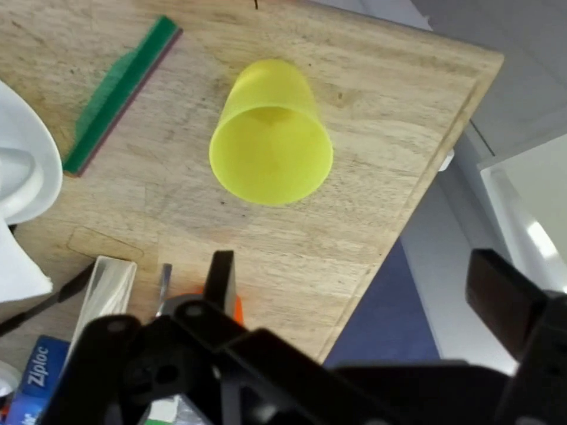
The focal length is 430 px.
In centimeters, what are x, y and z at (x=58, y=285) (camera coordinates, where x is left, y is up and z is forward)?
(25.6, -8.3, 48.5)

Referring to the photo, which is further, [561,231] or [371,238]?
[561,231]

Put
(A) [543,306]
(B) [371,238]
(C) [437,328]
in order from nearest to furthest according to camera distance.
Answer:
1. (A) [543,306]
2. (B) [371,238]
3. (C) [437,328]

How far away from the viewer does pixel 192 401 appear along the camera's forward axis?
0.113 metres

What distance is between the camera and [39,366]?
1.759 ft

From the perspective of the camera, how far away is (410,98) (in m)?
0.339

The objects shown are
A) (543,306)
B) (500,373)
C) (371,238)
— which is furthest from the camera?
(371,238)

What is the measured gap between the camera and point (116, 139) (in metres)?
0.357

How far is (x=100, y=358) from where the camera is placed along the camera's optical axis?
9.5 centimetres

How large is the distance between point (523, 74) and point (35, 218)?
58.3 centimetres

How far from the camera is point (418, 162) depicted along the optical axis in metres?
0.380

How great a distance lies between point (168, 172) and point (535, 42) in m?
0.510

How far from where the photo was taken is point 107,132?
1.151 feet

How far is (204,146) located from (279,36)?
111mm

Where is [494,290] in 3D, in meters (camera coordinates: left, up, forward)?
(-0.068, -0.025, 0.143)

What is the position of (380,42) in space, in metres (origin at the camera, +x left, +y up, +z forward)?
(-0.069, 0.121, 0.311)

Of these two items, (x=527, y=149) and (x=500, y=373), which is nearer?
(x=500, y=373)

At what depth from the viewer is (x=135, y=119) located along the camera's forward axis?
1.132 feet

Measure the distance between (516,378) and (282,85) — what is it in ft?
0.727

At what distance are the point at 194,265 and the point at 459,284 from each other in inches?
21.72

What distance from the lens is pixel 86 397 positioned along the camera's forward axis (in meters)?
0.084

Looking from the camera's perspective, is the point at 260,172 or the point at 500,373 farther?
the point at 260,172

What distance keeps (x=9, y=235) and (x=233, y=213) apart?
18.9 centimetres
